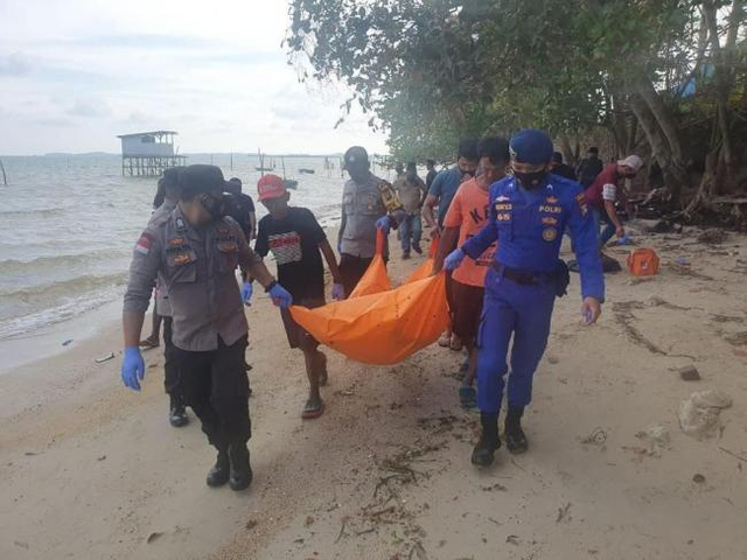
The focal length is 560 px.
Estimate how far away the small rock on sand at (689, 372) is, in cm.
383.8
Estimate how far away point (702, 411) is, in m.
3.305
